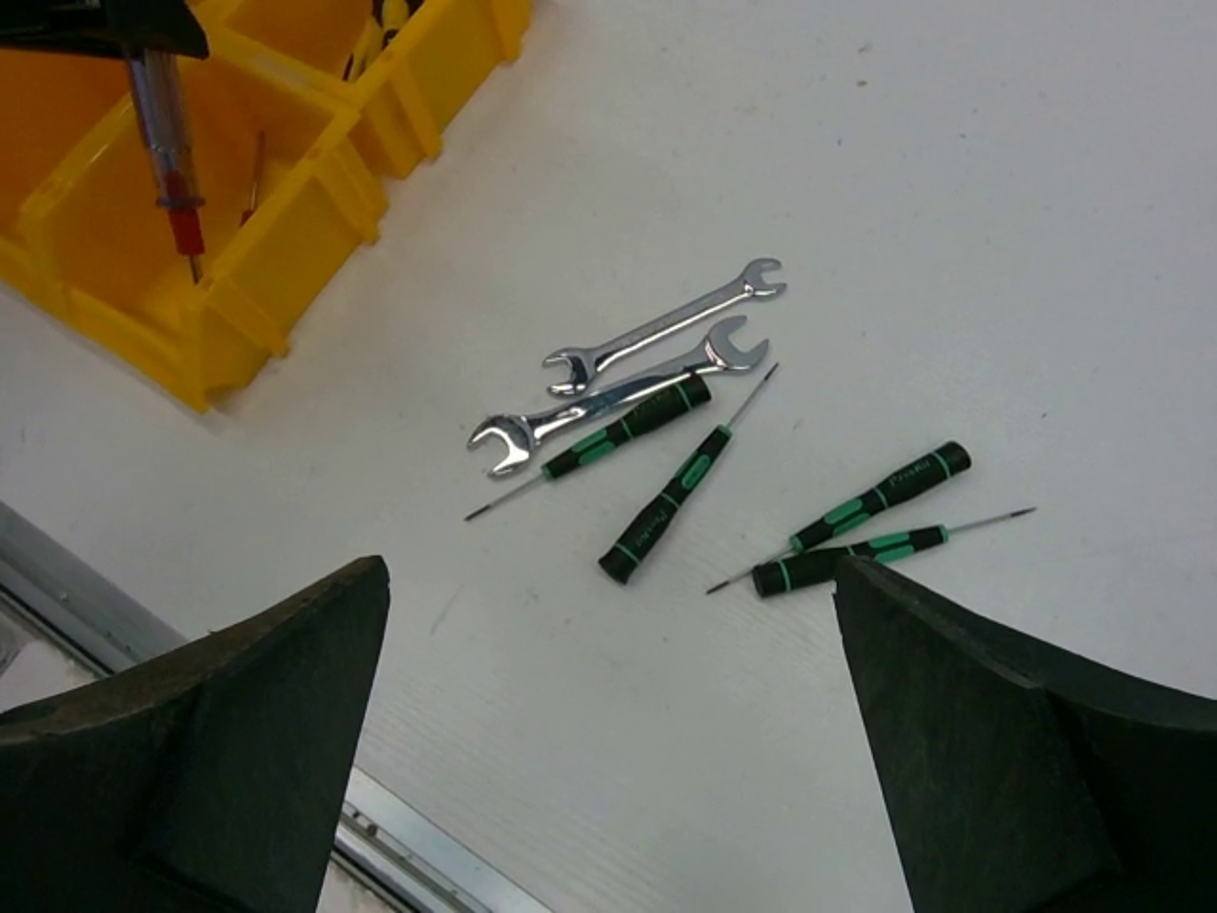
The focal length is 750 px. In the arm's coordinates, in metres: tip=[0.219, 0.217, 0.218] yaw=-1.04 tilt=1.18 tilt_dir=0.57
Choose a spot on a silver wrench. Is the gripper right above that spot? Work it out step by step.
Silver wrench: at (584, 362)
Spot straight below the gripper: (660, 664)
Gap right in the picture ≈ -0.037 m
Gap up in the picture ≈ 0.163 m
Picture right, in the arm's axes = (cos(yaw), sin(yaw)) = (cos(-1.04), sin(-1.04)) = (0.506, -0.862)
Picture up, in the arm's axes = (-sin(yaw), cos(yaw)) = (0.862, 0.506)
Move = gap right × picture right + gap up × picture up = -0.037 × (0.506, -0.862) + 0.163 × (0.862, 0.506) = (0.122, 0.114) m
Goal = tip + move = (0.219, 0.217) + (0.122, 0.114) = (0.341, 0.331) m
Length of the move = √(0.122² + 0.114²) = 0.167 m
Lined up (within 0.02 m)? 0.167 ≥ 0.02, so no
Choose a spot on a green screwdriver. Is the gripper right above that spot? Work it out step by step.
Green screwdriver: at (774, 579)
Spot straight below the gripper: (660, 664)
Gap right in the picture ≈ 0.057 m
Gap up in the picture ≈ 0.037 m
Picture right, in the arm's axes = (cos(yaw), sin(yaw)) = (cos(-1.04), sin(-1.04)) = (0.506, -0.862)
Picture up, in the arm's axes = (-sin(yaw), cos(yaw)) = (0.862, 0.506)
Move = gap right × picture right + gap up × picture up = 0.057 × (0.506, -0.862) + 0.037 × (0.862, 0.506) = (0.061, -0.030) m
Goal = tip + move = (0.219, 0.217) + (0.061, -0.030) = (0.280, 0.187) m
Length of the move = √(0.061² + (-0.030)²) = 0.068 m
Lined up (within 0.02 m)? 0.068 ≥ 0.02, so no
